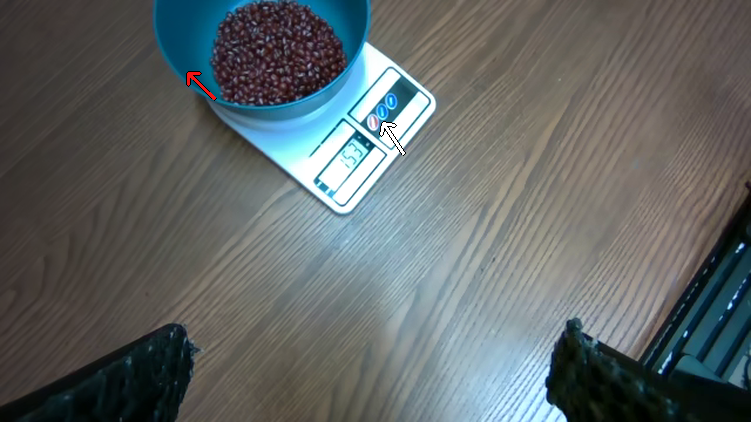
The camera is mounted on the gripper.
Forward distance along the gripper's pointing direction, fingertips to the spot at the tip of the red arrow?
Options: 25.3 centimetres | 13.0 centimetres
25.3 centimetres

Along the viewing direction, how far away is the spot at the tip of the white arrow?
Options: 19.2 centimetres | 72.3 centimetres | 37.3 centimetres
37.3 centimetres

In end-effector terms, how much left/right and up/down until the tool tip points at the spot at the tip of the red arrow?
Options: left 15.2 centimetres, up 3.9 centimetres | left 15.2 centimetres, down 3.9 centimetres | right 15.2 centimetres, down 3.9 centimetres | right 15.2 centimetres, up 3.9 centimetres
left 15.2 centimetres, up 3.9 centimetres

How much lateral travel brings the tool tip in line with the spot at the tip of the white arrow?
right 0.6 centimetres

